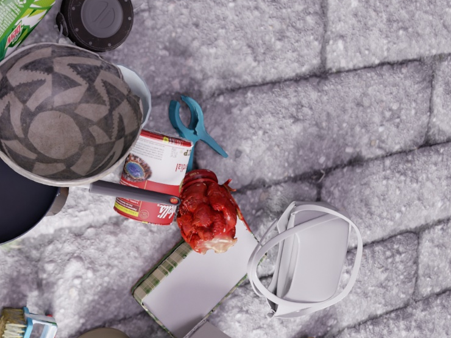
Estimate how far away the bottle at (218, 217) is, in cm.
79.7
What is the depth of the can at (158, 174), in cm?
77.0
